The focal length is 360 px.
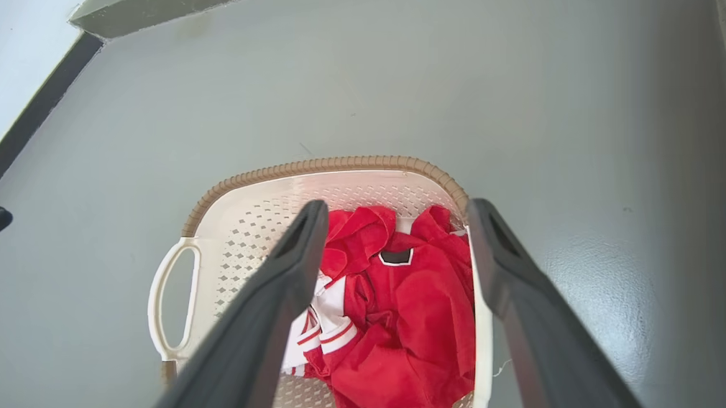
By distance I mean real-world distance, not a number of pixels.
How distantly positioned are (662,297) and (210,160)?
1.950ft

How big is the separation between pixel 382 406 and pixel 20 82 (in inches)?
40.47

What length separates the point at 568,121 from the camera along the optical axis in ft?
1.114

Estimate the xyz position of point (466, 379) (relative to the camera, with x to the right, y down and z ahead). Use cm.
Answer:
(7.7, 13.2, 26.7)

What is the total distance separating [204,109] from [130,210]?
0.739 feet

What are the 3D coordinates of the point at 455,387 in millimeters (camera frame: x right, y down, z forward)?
(70, 139, 271)

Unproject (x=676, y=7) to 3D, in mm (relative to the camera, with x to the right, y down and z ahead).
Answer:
(314, -197, 313)

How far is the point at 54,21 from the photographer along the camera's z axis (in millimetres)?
733

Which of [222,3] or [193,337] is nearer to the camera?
[193,337]

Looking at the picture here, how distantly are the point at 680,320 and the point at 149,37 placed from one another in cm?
100.2

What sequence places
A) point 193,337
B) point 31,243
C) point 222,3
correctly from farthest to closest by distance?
point 31,243, point 222,3, point 193,337

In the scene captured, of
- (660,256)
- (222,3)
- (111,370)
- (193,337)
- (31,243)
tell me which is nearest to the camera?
(660,256)

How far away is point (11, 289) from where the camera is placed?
2.486 ft

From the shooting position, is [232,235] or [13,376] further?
[13,376]

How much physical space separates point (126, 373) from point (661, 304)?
68.0cm

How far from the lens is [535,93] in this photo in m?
0.360

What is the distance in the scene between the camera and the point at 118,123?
74.2 cm

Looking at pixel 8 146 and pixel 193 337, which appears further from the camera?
pixel 8 146

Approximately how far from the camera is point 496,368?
0.318m

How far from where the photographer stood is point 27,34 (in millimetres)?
723

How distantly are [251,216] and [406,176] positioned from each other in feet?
0.574

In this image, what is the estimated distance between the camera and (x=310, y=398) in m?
0.338

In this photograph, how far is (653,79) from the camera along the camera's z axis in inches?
12.23
